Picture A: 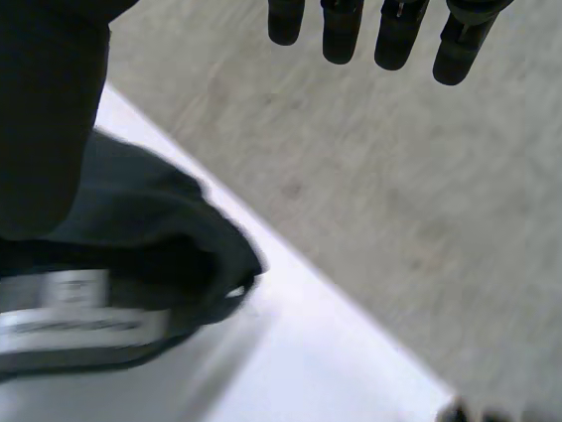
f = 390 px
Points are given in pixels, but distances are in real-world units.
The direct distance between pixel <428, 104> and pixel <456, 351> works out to 35 centimetres.
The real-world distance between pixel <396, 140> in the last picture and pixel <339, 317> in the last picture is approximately 25 centimetres.
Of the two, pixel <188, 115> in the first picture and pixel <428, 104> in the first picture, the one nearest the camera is pixel <428, 104> in the first picture.
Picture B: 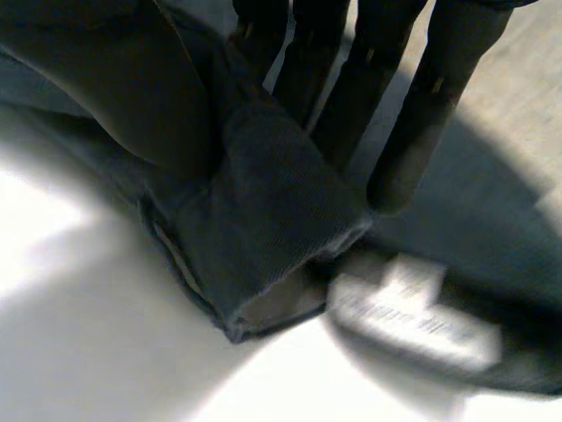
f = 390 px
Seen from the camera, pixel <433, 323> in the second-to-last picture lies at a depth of 56 centimetres.
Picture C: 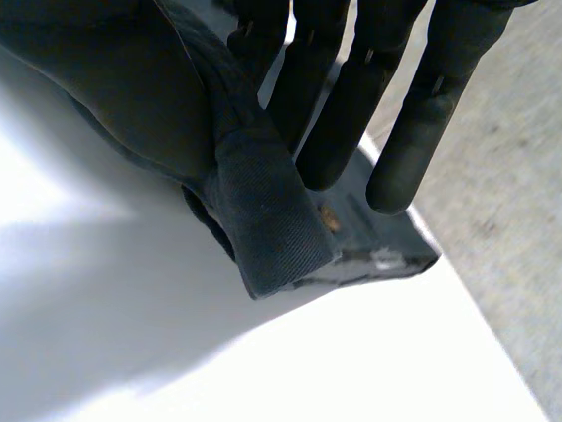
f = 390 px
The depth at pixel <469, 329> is 52 centimetres.
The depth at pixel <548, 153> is 51 centimetres.
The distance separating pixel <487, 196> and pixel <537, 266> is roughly 11 centimetres.
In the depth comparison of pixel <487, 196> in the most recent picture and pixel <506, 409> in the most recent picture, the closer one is pixel <506, 409> in the most recent picture.
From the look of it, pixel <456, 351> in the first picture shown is 56 centimetres from the camera.
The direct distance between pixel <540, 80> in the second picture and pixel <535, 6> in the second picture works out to 9 centimetres.
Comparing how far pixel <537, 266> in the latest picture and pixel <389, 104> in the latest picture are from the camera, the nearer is pixel <537, 266> in the latest picture.
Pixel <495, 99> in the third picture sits 54 centimetres from the camera.
